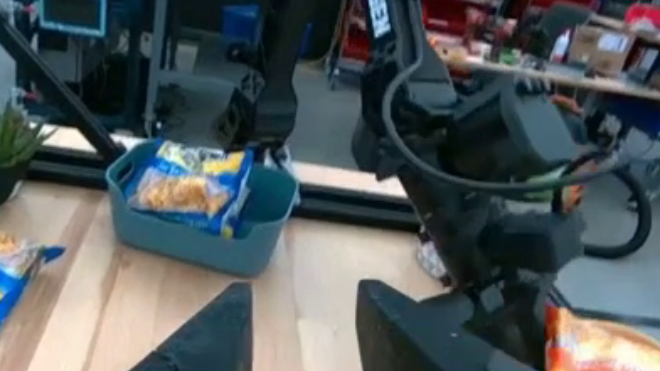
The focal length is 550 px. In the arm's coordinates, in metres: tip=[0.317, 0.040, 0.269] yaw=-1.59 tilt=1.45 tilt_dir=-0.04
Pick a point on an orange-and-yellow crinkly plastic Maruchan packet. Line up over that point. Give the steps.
Orange-and-yellow crinkly plastic Maruchan packet: at (608, 360)
Where the gripper would land: below the image
Offset right in the image ≈ 0.294 m
Offset up in the image ≈ 0.226 m
Image right, in the arm's axes = (cos(yaw), sin(yaw)) = (cos(-1.59), sin(-1.59)) = (-0.019, -1.000)
Image up, in the arm's axes = (-sin(yaw), cos(yaw)) = (1.000, -0.019)
Move = offset right × image right + offset up × image up = 0.294 × (-0.019, -1.000) + 0.226 × (1.000, -0.019) = (0.220, -0.298) m
Goal = tip + move = (0.317, 0.040) + (0.220, -0.298) = (0.537, -0.258) m
Distance to move = √(0.220² + (-0.298)²) = 0.370 m
Lined up before the move (within 0.02 m)? 0.370 ≥ 0.02, so no
